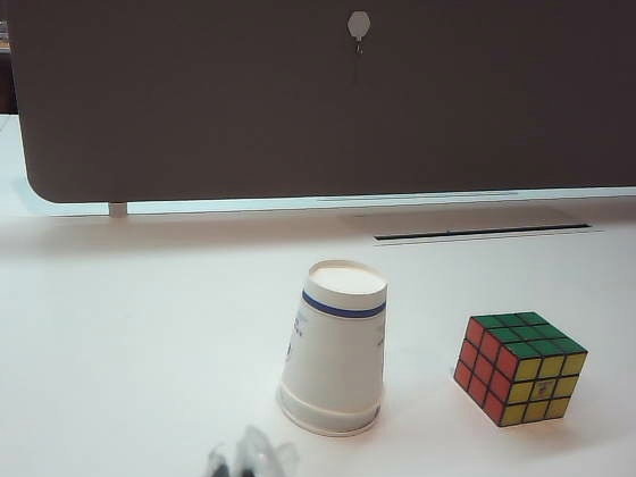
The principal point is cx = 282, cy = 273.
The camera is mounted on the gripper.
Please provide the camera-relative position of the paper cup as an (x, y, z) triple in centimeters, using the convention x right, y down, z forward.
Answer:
(3.2, 7.1, 32.9)
